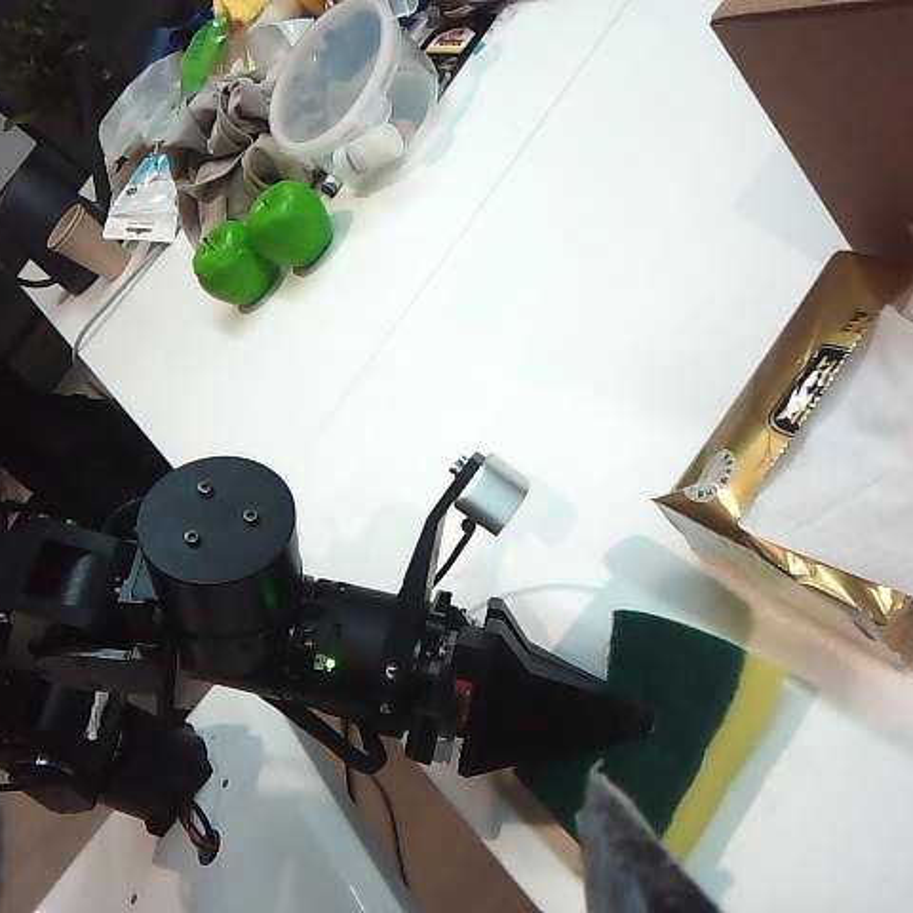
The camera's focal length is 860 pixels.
Should the operator aim the camera further left or right to push the tissue pack at (822, 447) out of the frame sooner?
Answer:
Left
Moving sideways, through which edge could the sponge at (699, 723) leave the frame after the shorter trip: right or left?
Answer:
Right
To centre the sponge at (699, 723) in the shot, which way should the camera pan, right or left?
Answer:
Right
